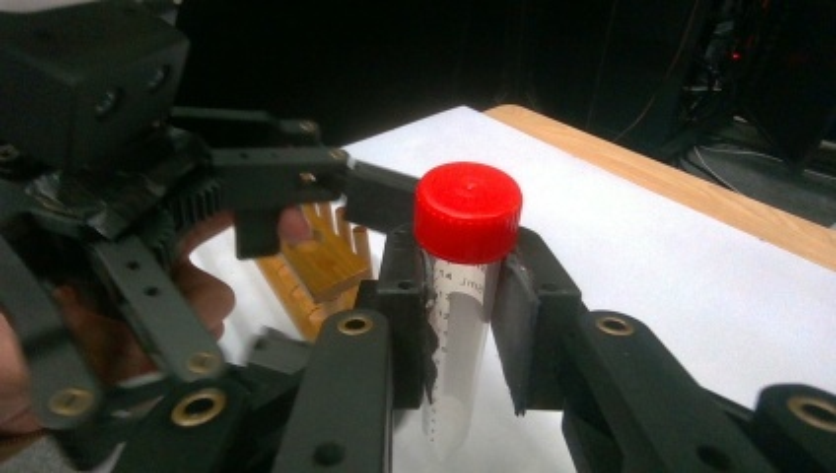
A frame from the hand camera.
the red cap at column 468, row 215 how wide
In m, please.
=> It's about 0.017 m across.
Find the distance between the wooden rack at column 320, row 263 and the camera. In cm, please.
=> Roughly 24.4 cm from the viewpoint.
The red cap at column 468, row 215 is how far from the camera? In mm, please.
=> 67 mm or so.
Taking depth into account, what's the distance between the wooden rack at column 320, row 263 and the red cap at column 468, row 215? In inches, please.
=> 7.4 in
